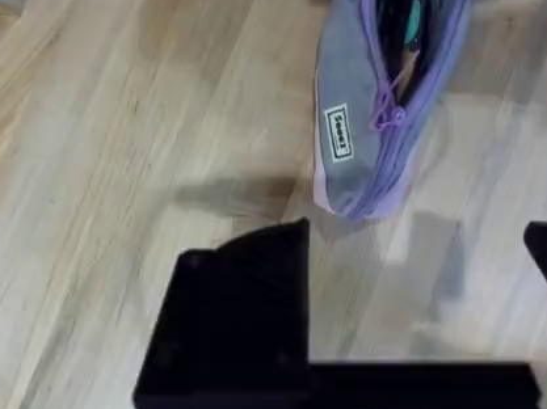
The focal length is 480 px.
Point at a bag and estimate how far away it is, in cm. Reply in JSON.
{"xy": [369, 129], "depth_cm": 32.2}
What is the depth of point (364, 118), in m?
0.324
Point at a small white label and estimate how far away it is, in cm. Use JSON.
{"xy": [336, 113], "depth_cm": 34.3}
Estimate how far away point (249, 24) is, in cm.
40.2
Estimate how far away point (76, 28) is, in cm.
39.7
